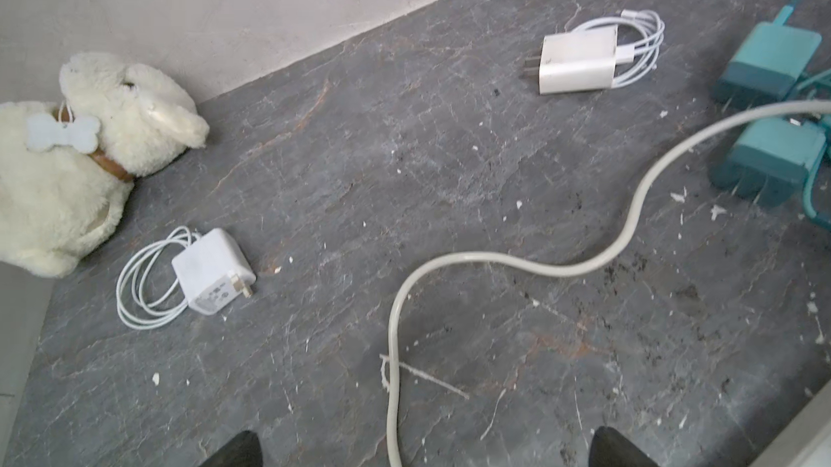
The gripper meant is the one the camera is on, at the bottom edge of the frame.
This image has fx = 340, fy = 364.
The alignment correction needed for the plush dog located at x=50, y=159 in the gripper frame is 0.342 m to the left and 0.027 m up.
